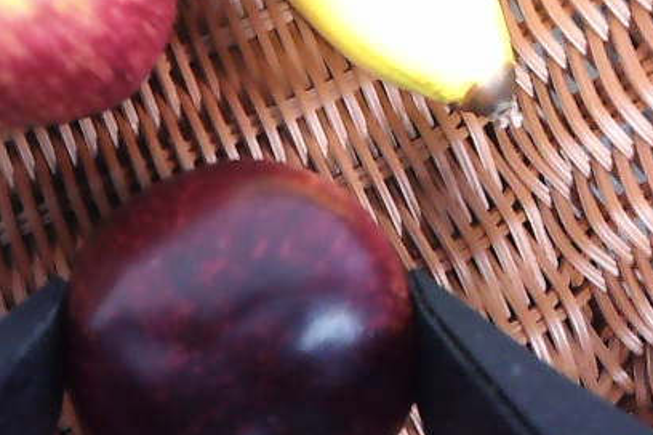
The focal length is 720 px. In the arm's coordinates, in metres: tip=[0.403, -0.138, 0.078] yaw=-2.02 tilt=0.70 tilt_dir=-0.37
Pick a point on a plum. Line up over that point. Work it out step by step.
Plum: at (240, 328)
Spot straight below the gripper: (247, 295)
Error right in the picture ≈ 0.001 m
Error up in the picture ≈ -0.006 m
Picture right, in the arm's axes = (cos(yaw), sin(yaw)) = (cos(-2.02), sin(-2.02)) = (-0.434, -0.901)
Picture up, in the arm's axes = (-sin(yaw), cos(yaw)) = (0.901, -0.434)
Move = error right × picture right + error up × picture up = 0.001 × (-0.434, -0.901) + (-0.006) × (0.901, -0.434) = (-0.006, 0.002) m
New position = tip + move = (0.403, -0.138) + (-0.006, 0.002) = (0.397, -0.136) m
Distance to move = √((-0.006)² + 0.002²) = 0.006 m
Already lined up (within 0.02 m)? 0.006 < 0.02, so yes
